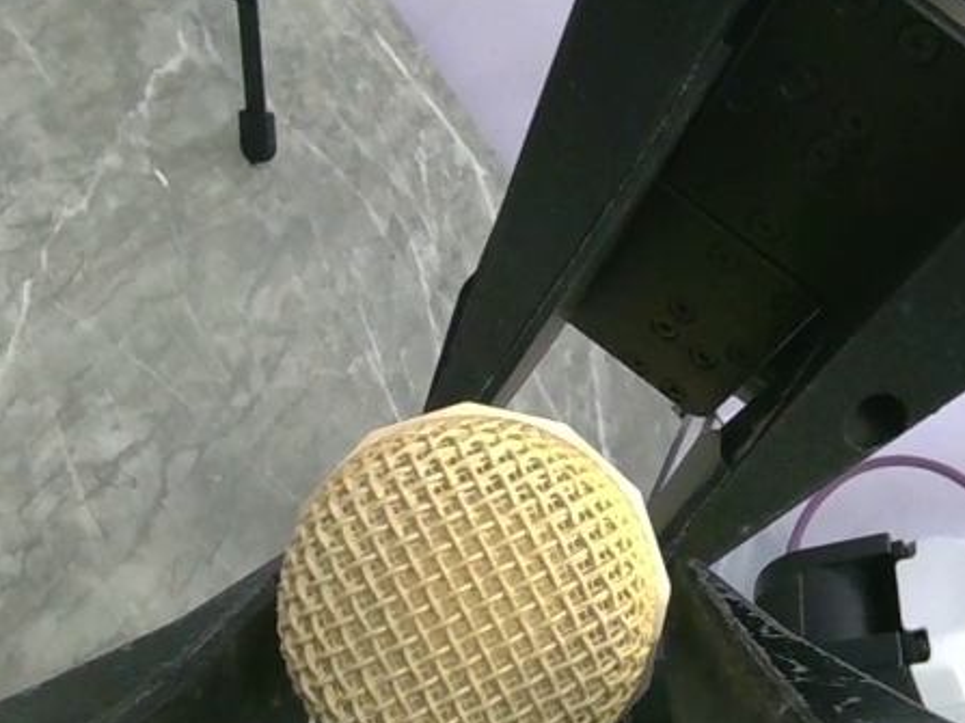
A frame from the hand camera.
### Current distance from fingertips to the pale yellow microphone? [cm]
My estimate: 4.7 cm.

